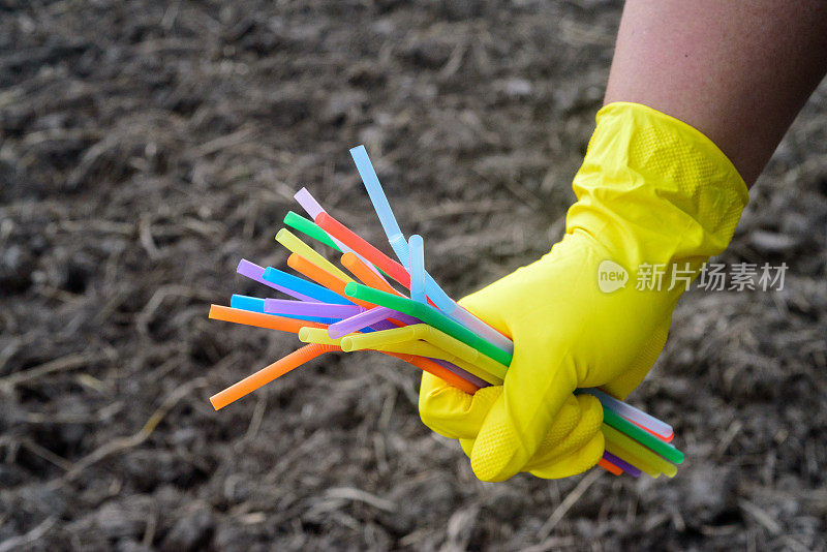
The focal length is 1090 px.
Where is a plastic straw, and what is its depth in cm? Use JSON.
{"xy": [404, 253], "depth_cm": 53.5}
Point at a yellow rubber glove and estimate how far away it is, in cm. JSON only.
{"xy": [593, 295], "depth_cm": 59.0}
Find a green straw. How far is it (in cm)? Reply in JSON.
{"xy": [429, 319], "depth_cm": 52.7}
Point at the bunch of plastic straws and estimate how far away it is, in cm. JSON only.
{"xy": [404, 324], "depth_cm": 54.0}
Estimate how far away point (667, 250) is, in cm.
60.3
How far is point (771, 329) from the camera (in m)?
0.792
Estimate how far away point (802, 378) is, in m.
0.757
